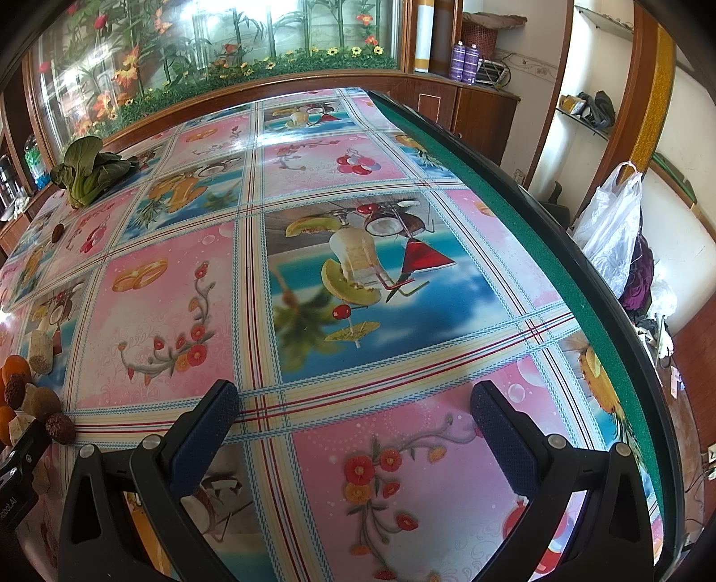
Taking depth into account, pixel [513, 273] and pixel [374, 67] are 127.6 centimeters apart.
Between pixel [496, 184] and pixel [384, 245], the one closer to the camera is pixel [384, 245].
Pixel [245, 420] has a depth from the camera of 10.5 centimeters.
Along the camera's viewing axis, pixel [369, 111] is 34.4 centimeters out.
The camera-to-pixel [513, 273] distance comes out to 15.7 centimeters.
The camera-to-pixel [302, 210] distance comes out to 18.9 centimeters.
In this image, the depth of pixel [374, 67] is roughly 90.2 centimeters.
